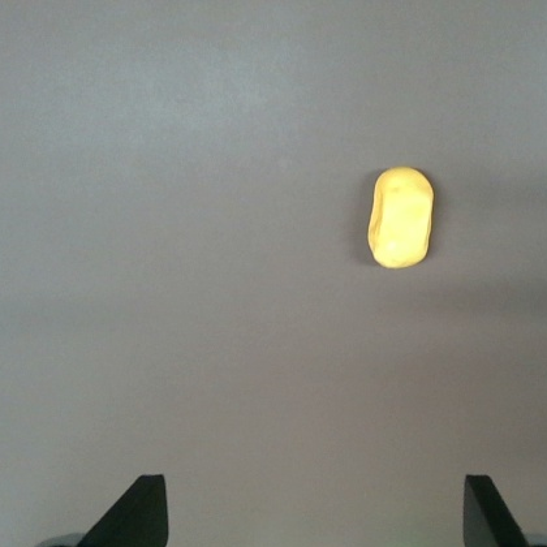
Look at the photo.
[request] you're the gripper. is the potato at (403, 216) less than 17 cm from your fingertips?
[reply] nope
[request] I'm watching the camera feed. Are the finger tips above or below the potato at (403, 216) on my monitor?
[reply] below
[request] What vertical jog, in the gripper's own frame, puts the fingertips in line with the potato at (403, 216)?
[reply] up: 12.7 cm
